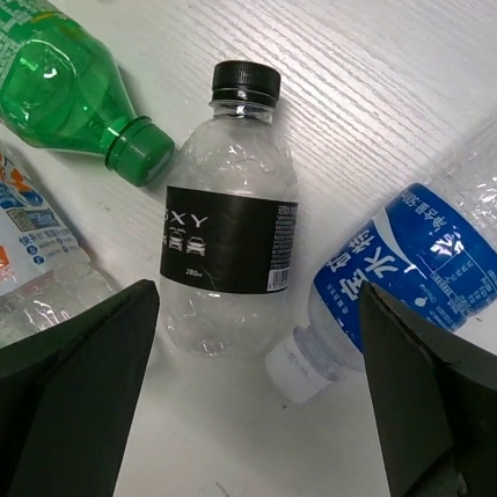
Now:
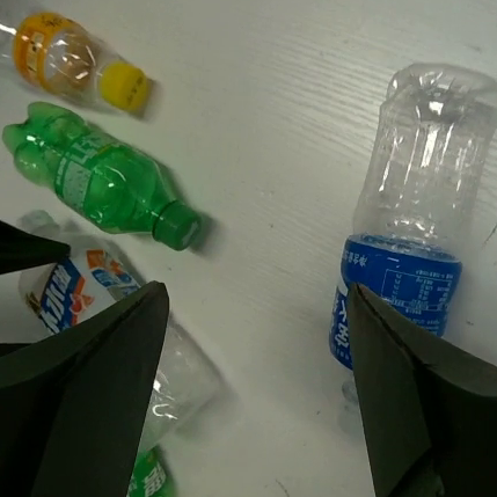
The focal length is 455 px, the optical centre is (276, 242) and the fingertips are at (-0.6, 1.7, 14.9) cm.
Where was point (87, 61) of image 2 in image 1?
out of view
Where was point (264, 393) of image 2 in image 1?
[216, 374]
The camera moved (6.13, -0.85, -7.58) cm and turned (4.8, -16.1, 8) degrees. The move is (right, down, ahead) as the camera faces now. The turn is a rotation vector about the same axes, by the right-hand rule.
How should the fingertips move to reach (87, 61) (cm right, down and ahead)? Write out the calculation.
Same point in image 1: out of view, so can't triangulate
Depth by eye ≈ 32.6 cm
Right of the camera ≈ -13.7 cm
Down from the camera ≈ -13.0 cm
Offset = (right, down, depth) - fingertips = (-13.7, -13.0, 32.6) - (-0.6, 1.7, 14.9) = (-13.1, -14.7, 17.7) cm
Between the fingers? no
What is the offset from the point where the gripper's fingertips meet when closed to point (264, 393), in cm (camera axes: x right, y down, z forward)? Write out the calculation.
Same point in image 1: (216, 374)
Lens distortion: small
Without the rotation = (216, 374) rotated by (-4.8, 16.1, -8) degrees = (367, 416)
Shift in x = 367 - 264 = 103 px
Pixels from centre = 367 - 276 = 91 px
Depth = (focal length × move right - pixels from centre × move ahead) / shift = (455 × 6.13 - 91 × (-7.58)) / 103 = (2789.15 - (-689.78)) / 103 = 3478.93 / 103 = 33.8 cm
Right of the camera = (x - centre x) × depth / focal length = (264 - 276) × 33.8 / 455 = -0.9 cm
Down from the camera = (y - centre y) × depth / focal length = (393 - 242) × 33.8 / 455 = 11.2 cm
Offset = (right, down, depth) - fingertips = (-0.9, 11.2, 33.8) - (-0.6, 1.7, 14.9) = (-0.3, 9.5, 18.9) cm
Between the fingers? no
